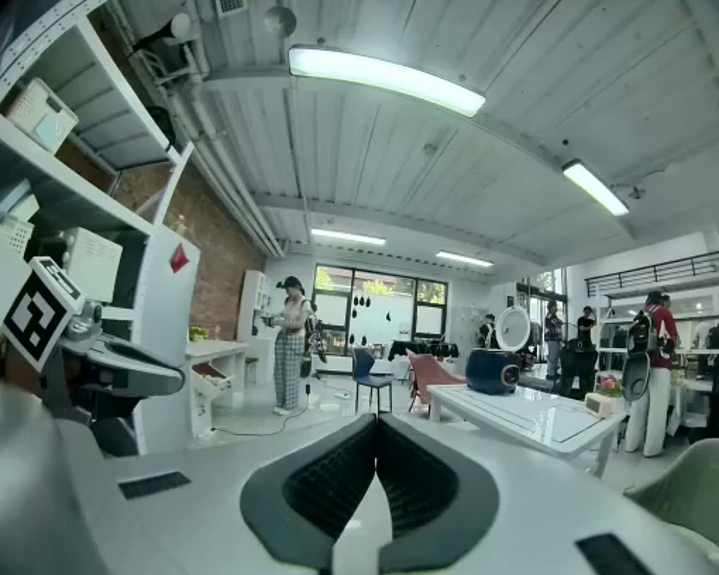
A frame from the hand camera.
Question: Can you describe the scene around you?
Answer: I see a bright indoor space with a white ribbed ceiling, long ceiling lights and a brick wall on the left. There are white shelves with bins, tables, a few chairs and several people standing around. Large windows at the back show greenery outside.

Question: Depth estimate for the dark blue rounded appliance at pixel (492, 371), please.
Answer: Close to 86 cm.

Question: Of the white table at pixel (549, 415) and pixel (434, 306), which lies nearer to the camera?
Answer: Closer: the white table at pixel (549, 415)

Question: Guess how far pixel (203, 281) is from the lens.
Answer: It's about 241 cm away.

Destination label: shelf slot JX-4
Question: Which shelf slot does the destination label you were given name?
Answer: Shelf slot JX-4

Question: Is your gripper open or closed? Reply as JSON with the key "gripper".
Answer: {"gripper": "closed"}

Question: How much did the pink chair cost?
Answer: I can't tell the pink chair's price from a photo.

